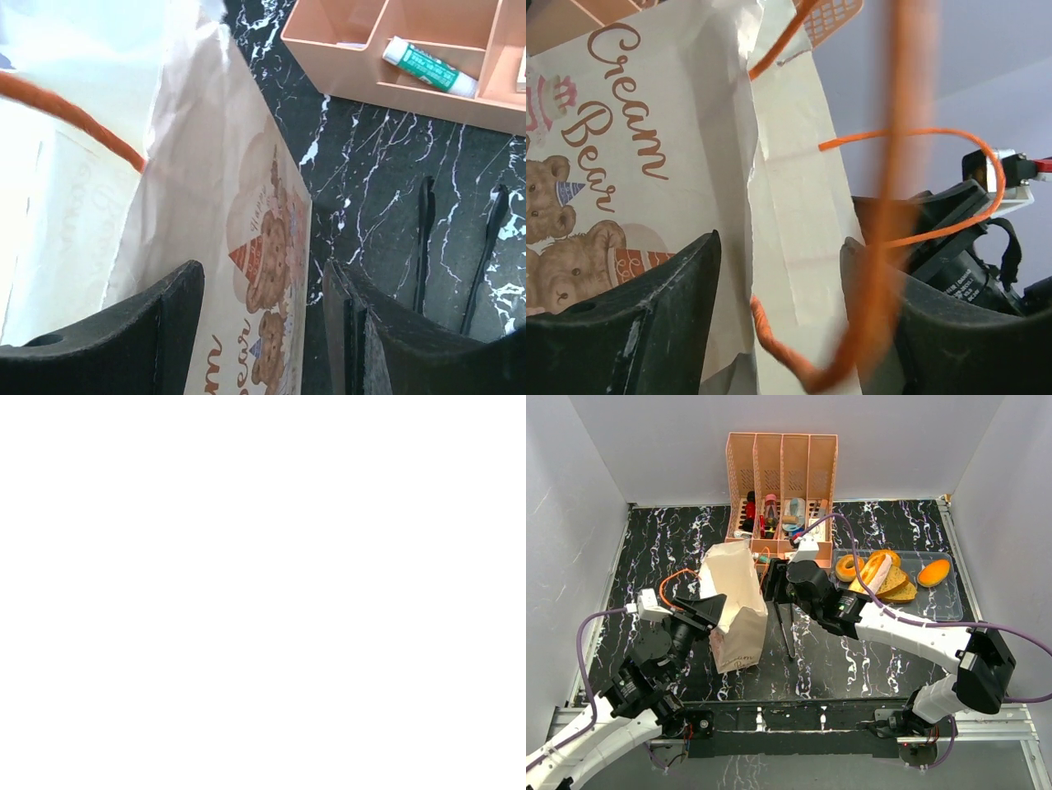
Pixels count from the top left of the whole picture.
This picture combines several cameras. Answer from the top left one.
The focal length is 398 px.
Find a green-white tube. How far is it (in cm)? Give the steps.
Position in the image: (429, 66)
Edge pixels: (386, 46), (475, 94)
Span in the image = √((475 - 386)² + (94 - 46)²) = 101 px
Physical span ≈ 8.1 cm
Depth = focal length × physical span / span in the image = 398 × 8.1 / 101 = 31.9 cm
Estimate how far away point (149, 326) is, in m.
0.088
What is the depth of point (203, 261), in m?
0.161
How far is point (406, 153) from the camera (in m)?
0.358
